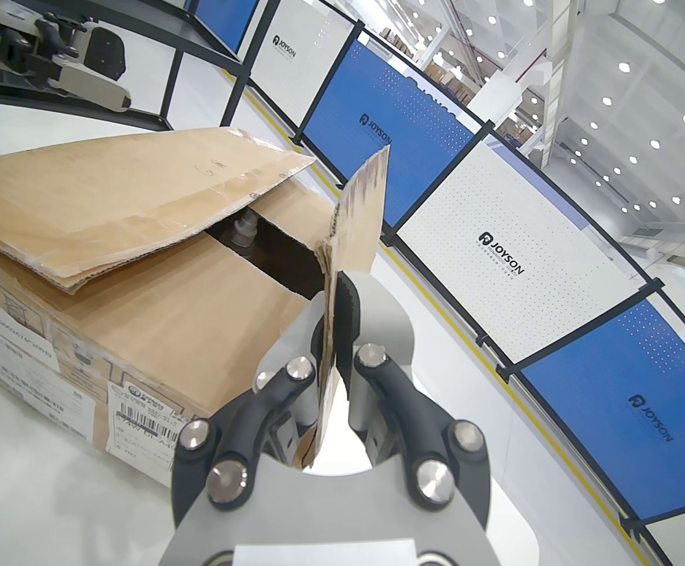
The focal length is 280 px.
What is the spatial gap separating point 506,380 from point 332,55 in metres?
3.008

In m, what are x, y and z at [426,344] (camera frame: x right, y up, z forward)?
(0.518, -0.409, 1.767)

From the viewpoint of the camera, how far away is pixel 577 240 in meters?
1.848

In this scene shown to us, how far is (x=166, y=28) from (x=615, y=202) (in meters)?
7.859

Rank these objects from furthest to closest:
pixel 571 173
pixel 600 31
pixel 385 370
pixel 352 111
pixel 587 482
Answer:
pixel 571 173
pixel 600 31
pixel 352 111
pixel 587 482
pixel 385 370

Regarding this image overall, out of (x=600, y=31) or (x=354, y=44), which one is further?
(x=600, y=31)

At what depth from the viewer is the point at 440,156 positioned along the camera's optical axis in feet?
7.267

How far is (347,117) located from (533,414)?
9.396ft

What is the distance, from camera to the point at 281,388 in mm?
77

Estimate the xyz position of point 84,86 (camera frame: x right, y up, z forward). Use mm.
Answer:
(-198, 150, 194)

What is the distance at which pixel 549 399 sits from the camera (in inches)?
83.44

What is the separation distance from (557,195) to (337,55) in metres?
2.079

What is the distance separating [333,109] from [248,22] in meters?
1.272

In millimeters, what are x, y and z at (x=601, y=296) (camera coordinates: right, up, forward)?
(1759, -101, 1822)

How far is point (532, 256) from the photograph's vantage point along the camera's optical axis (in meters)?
2.016

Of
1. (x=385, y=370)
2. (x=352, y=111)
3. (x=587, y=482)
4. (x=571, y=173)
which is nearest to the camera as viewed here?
(x=385, y=370)

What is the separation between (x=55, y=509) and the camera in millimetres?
176

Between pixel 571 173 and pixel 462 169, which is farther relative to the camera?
pixel 571 173

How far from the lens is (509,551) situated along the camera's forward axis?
36.9 centimetres

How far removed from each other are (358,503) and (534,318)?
249.7 centimetres

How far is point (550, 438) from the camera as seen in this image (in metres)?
1.916

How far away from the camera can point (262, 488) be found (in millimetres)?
57

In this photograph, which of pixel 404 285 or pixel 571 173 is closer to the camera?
pixel 404 285
